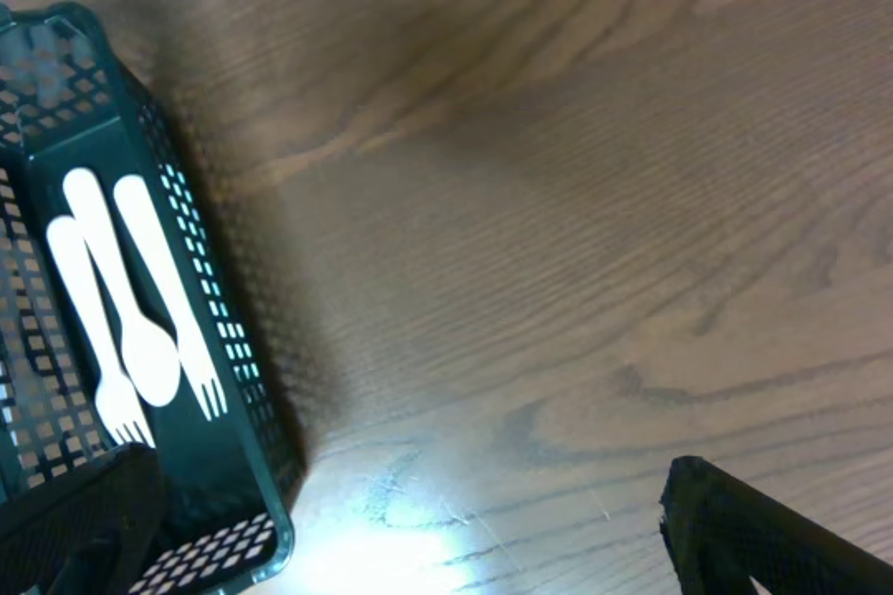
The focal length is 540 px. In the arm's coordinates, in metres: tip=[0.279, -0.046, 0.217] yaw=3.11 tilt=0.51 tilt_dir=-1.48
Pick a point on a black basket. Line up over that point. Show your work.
Black basket: at (19, 106)
Going straight down, the gripper lands at: (436, 384)
Offset right in the picture ≈ -0.238 m
Offset up in the picture ≈ 0.158 m
Picture right, in the arm's axes = (cos(yaw), sin(yaw)) = (cos(3.11), sin(3.11)) = (-1.000, 0.032)
Picture up, in the arm's axes = (-sin(yaw), cos(yaw)) = (-0.032, -1.000)
Move = offset right · picture right + offset up · picture up = -0.238 · (-1.000, 0.032) + 0.158 · (-0.032, -1.000) = (0.233, -0.166) m
Target = tip + move = (0.279, -0.046) + (0.233, -0.166) = (0.512, -0.212) m
Distance to move = √(0.233² + (-0.166)²) = 0.286 m
Already lined up (within 0.02 m)? 0.286 ≥ 0.02, so no
